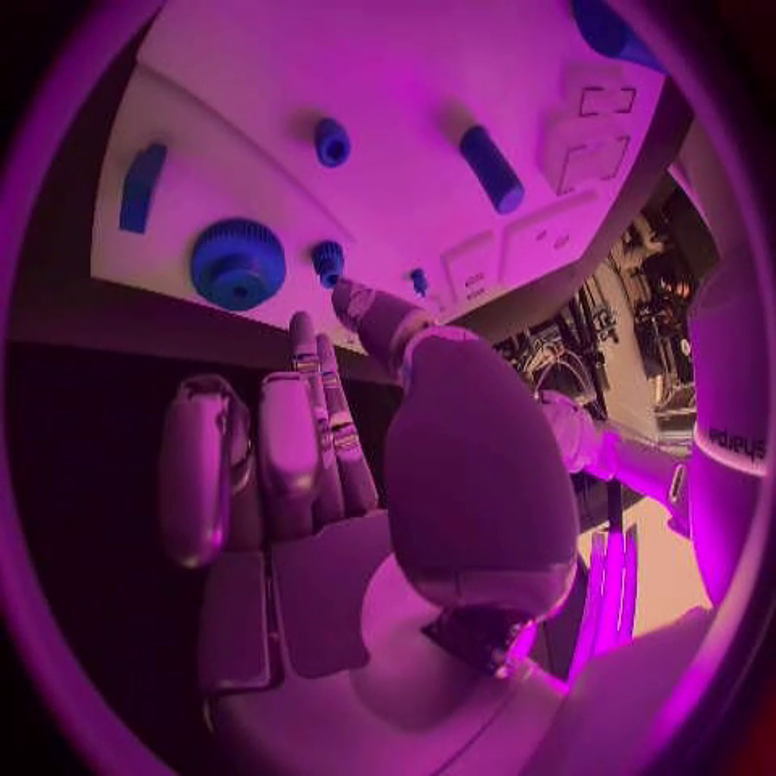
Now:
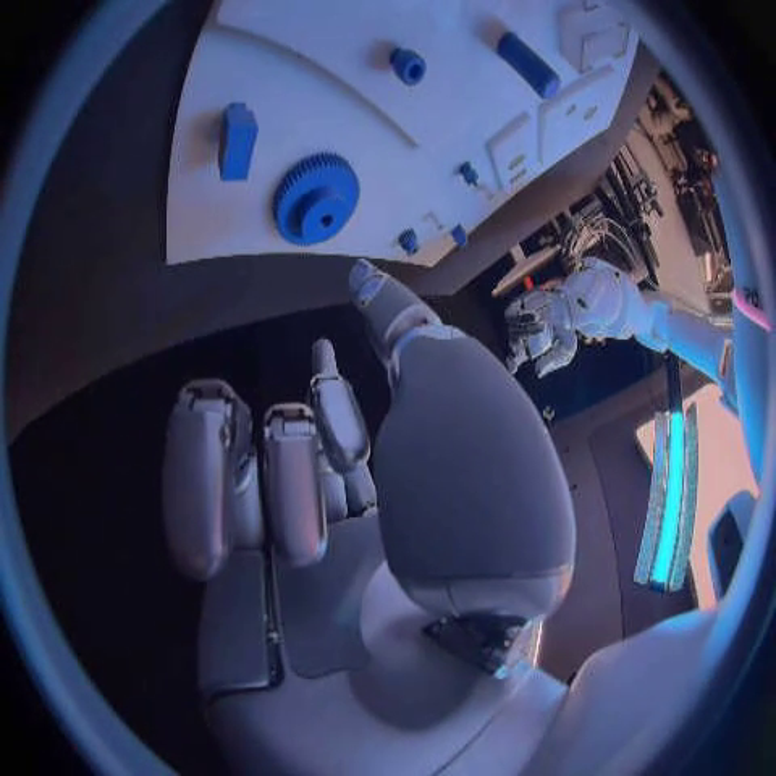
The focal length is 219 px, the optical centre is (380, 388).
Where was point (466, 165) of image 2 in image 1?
[418, 272]
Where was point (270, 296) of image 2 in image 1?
[194, 341]
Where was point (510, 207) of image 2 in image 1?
[464, 322]
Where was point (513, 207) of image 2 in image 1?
[468, 323]
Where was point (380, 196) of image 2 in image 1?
[313, 281]
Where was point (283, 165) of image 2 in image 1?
[202, 221]
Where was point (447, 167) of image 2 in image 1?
[394, 270]
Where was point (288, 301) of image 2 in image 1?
[214, 352]
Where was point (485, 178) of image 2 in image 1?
[439, 290]
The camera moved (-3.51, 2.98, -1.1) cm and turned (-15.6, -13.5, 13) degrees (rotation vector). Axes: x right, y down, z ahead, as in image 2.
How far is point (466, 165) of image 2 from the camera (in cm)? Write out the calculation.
Match in image 1: (418, 272)
Lens distortion: too large to triangulate
Depth: about 15.9 cm
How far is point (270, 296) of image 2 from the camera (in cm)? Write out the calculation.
Match in image 1: (194, 341)
Lens distortion: too large to triangulate
Depth: about 21.7 cm
